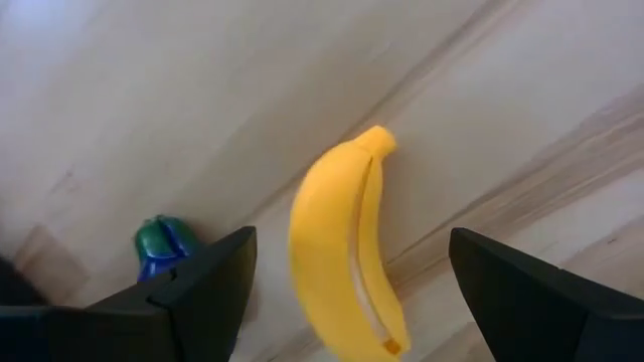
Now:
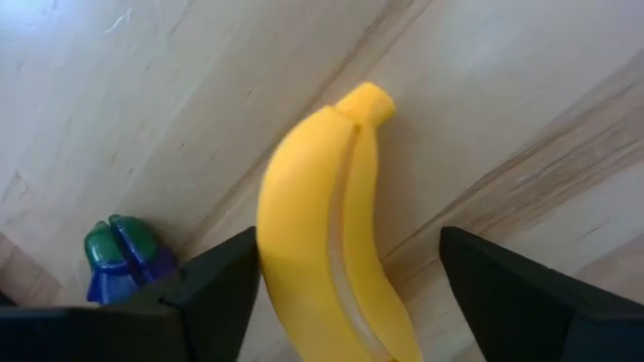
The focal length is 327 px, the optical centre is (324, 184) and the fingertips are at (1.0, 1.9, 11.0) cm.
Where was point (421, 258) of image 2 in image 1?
[415, 266]
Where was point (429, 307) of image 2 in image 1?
[420, 307]
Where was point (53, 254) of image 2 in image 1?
[90, 248]
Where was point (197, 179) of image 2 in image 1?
[239, 189]
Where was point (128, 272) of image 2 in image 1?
[175, 263]
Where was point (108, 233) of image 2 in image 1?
[157, 229]
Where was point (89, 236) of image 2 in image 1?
[140, 231]
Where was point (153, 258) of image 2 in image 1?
[193, 252]
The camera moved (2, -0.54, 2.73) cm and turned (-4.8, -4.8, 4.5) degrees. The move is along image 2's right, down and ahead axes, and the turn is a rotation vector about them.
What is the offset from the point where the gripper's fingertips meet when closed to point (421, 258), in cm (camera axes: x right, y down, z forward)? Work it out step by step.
In image 1: (415, 266)
Lens distortion: small
With the camera's turn undone = (415, 266) rotated by (4.8, 4.8, -4.5) degrees = (449, 231)
Disparity in x = 449 - 421 = 28 px
Pixels from centre = 449 - 324 = 125 px
Depth = (focal length * move right - pixels from centre * move ahead) / disparity = (327 * 2 - 125 * 2.73) / 28 = (654 - 341.25) / 28 = 312.75 / 28 = 11.2 cm
Right of the camera = (x - centre x) * depth / focal length = (421 - 324) * 11.2 / 327 = 3.3 cm
Down from the camera = (y - centre y) * depth / focal length = (258 - 184) * 11.2 / 327 = 2.5 cm
Offset = (right, down, depth) - fingertips = (3.3, 2.5, 11.2) - (1.0, 1.9, 11.0) = (2.3, 0.6, 0.2) cm
Between the fingers? maybe
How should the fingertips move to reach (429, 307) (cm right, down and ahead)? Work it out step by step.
In image 1: (420, 307)
Lens distortion: small
With the camera's turn undone = (420, 307) rotated by (4.8, 4.8, -4.5) degrees = (456, 271)
Disparity in y = 271 - 307 = -36 px
Pixels from centre = 271 - 184 = 87 px
Depth = (focal length * move down - pixels from centre * move ahead) / disparity = (327 * (-0.54) - 87 * 2.73) / (-36) = (-176.58 - 237.51) / (-36) = -414.09 / (-36) = 11.5 cm
Right of the camera = (x - centre x) * depth / focal length = (429 - 324) * 11.5 / 327 = 3.7 cm
Down from the camera = (y - centre y) * depth / focal length = (307 - 184) * 11.5 / 327 = 4.3 cm
Offset = (right, down, depth) - fingertips = (3.7, 4.3, 11.5) - (1.0, 1.9, 11.0) = (2.7, 2.4, 0.5) cm
Between the fingers? no
